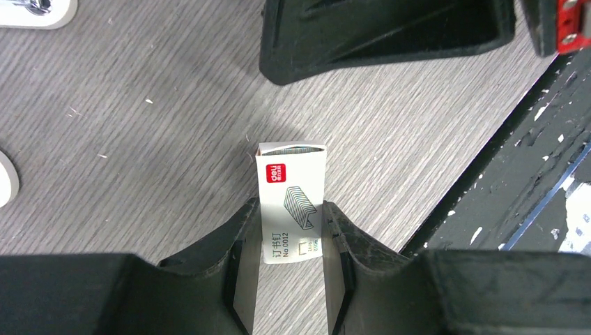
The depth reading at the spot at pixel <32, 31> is 13 cm.
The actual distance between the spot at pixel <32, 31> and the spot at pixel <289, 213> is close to 13 cm.
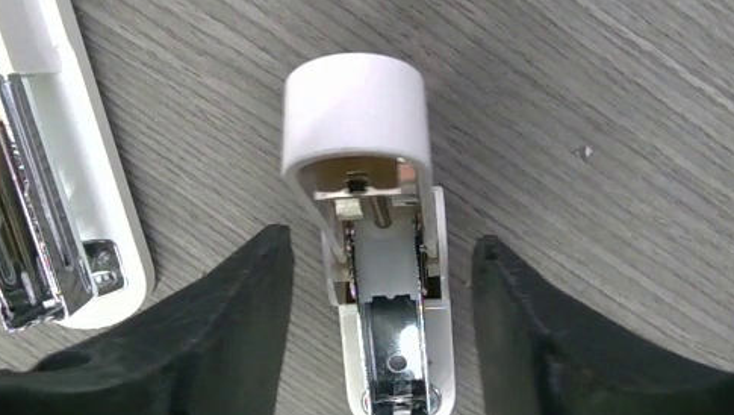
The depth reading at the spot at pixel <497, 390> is 11 cm.
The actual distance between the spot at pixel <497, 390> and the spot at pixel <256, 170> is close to 8 cm.
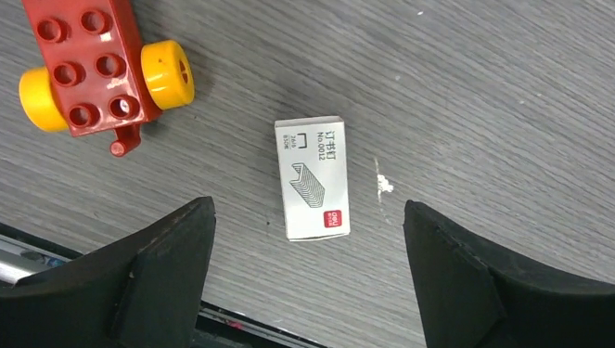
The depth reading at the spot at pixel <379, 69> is 18 cm.
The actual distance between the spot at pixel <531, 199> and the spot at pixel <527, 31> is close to 9 cm.
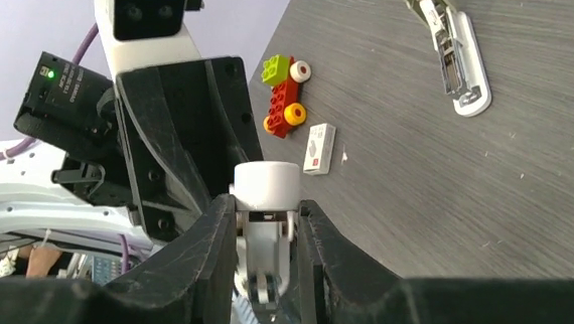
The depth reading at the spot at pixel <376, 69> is 48 cm.
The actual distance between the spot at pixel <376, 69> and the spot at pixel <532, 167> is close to 21 cm.
